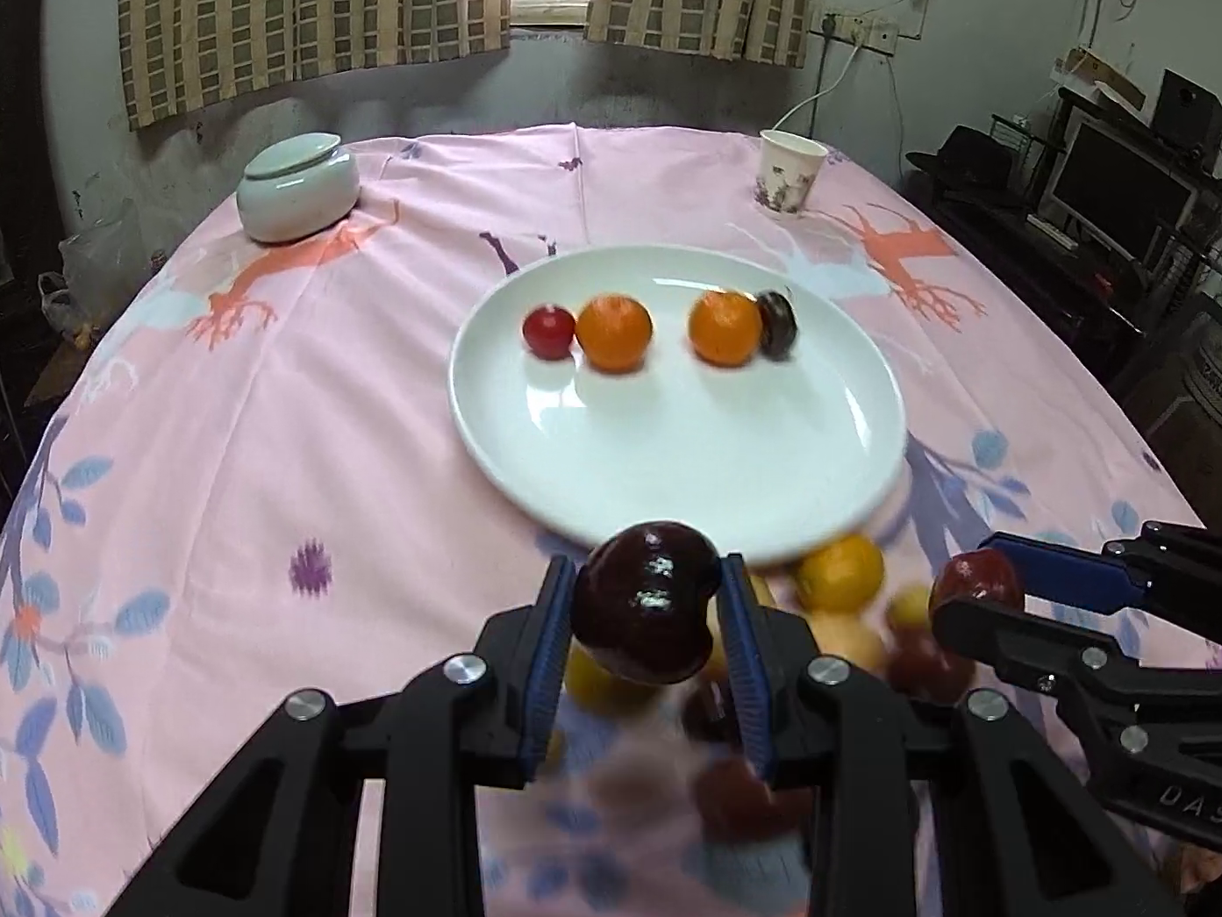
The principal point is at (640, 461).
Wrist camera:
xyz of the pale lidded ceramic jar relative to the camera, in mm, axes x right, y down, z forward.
(-330, -235, 396)
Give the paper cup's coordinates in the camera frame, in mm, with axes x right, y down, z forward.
(143, -263, 474)
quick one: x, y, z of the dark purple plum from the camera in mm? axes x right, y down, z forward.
(0, 33, 101)
